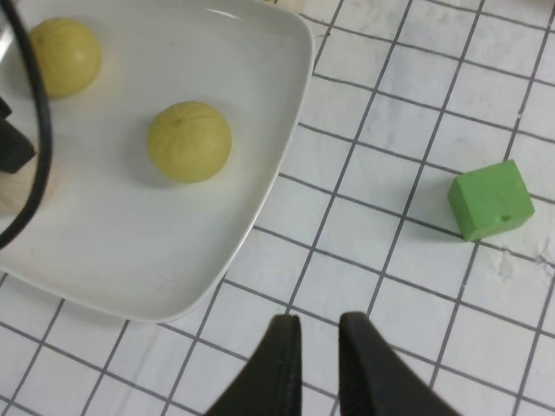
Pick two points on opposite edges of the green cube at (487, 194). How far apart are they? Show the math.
True span ≈ 4.0 cm
Edge pixels: (479, 169), (500, 232)
Apparent span = √((500 - 479)² + (232 - 169)²) = 66 px
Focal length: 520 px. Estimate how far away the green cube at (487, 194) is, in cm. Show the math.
Distance from the camera = focal length · true span / apparent span = 520 · 4.0 / 66 = 31.5 cm
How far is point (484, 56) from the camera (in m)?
0.369
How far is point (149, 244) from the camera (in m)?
0.355
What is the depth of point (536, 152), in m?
0.344
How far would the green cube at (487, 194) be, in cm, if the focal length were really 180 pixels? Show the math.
Distance from the camera = focal length · true span / apparent span = 180 · 4.0 / 66 = 10.9 cm
